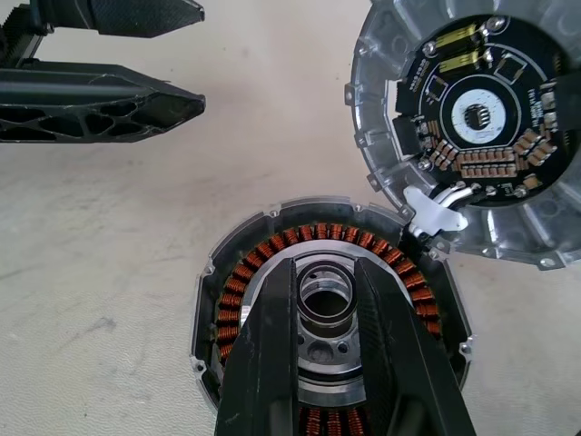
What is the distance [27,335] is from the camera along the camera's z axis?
0.139 metres

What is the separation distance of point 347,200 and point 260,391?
0.293ft

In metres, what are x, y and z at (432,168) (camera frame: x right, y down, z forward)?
(0.047, -0.016, 0.115)

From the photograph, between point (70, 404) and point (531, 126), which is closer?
point (531, 126)

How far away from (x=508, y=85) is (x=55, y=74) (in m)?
0.129

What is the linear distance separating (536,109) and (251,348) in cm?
8.5

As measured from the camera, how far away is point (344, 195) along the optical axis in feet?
0.579

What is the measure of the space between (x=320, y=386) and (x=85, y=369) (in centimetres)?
9.3

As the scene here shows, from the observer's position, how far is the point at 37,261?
161 millimetres

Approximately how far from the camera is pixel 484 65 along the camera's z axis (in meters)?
0.090

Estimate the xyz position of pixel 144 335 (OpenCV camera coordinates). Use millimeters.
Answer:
(-55, 45, 138)

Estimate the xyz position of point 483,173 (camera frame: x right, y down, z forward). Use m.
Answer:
(0.056, -0.013, 0.101)

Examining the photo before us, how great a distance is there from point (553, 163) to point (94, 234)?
0.584ft

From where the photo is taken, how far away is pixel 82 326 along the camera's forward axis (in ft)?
0.462

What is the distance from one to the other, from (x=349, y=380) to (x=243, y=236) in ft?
0.202

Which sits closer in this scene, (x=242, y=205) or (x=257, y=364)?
(x=257, y=364)

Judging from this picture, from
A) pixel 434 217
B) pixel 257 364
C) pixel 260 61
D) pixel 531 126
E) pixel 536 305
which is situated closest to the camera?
pixel 257 364

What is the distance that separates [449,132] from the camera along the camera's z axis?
4.13 inches

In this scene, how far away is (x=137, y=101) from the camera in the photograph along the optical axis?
0.118 m

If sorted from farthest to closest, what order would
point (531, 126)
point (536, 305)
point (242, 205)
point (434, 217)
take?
point (242, 205) → point (536, 305) → point (434, 217) → point (531, 126)

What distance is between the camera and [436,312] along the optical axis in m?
0.113

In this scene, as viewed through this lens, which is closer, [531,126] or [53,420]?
[531,126]

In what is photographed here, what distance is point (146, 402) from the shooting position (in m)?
0.123
